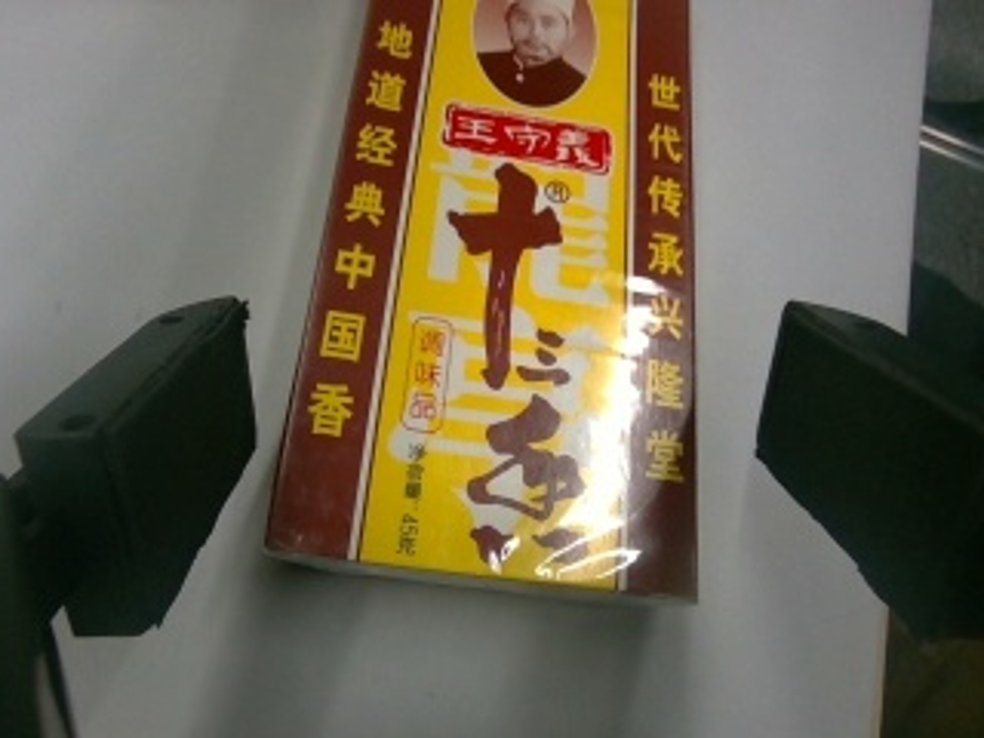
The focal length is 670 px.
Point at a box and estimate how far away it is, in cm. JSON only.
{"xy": [490, 459], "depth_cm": 9.2}
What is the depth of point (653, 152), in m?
0.113
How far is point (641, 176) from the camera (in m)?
0.111
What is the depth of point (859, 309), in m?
0.138
